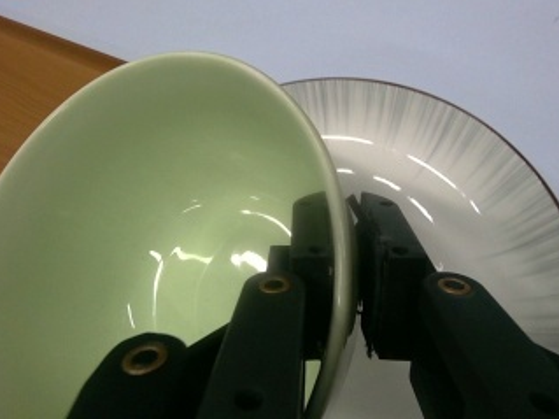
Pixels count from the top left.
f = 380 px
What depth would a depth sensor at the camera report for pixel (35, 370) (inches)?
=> 5.1 inches
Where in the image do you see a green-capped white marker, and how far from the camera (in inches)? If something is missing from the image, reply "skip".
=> skip
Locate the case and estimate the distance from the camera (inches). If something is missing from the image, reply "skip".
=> skip
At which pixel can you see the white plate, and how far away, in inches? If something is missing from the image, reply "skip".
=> (477, 200), 5.8 inches
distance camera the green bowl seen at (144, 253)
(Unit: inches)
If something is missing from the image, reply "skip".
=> 6.9 inches
